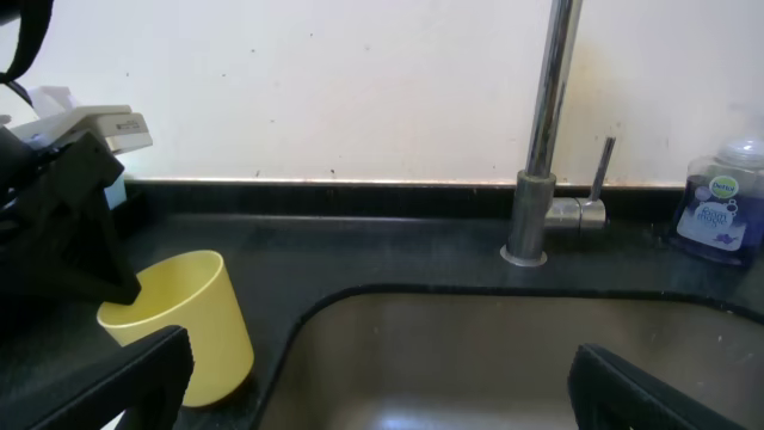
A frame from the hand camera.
Figure out whether the yellow cup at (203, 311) lies left or right of the hand.
Left.
right of the claw: the tap at (542, 213)? Write 1 for yes and 0 for no.
1
How far forward must the end effector still travel before its fingertips come level with the yellow cup? Use inches.
Approximately 4.0 in.
